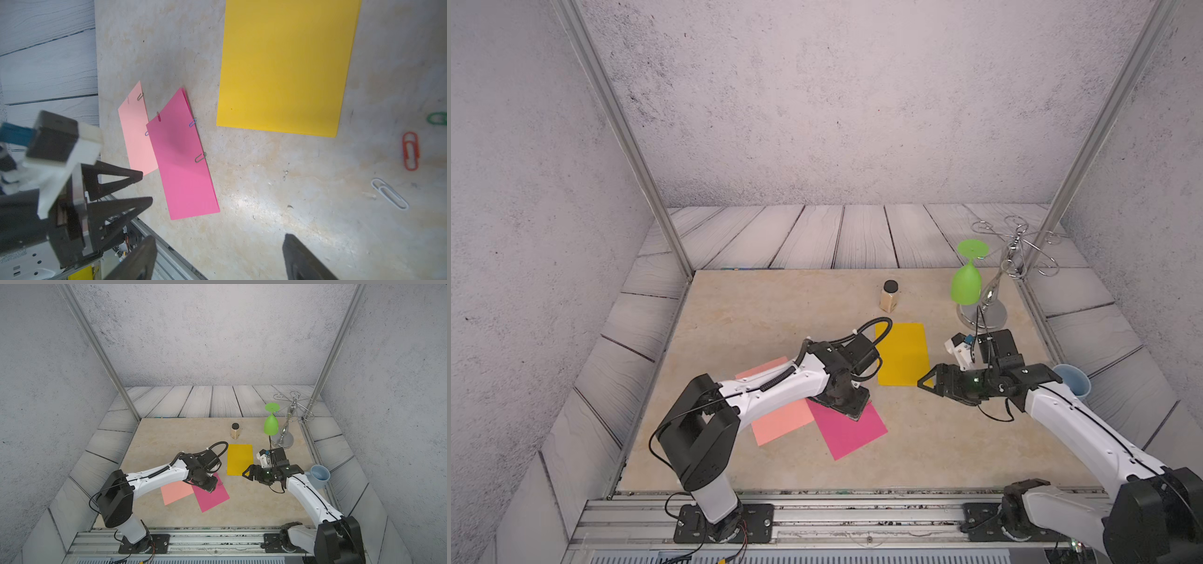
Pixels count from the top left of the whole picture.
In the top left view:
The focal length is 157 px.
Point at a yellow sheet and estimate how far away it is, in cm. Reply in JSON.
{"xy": [285, 65], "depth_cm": 16.9}
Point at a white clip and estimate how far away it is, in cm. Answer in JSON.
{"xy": [389, 193], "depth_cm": 12.8}
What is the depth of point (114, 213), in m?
0.175
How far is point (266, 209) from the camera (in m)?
0.195
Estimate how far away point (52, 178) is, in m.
0.140
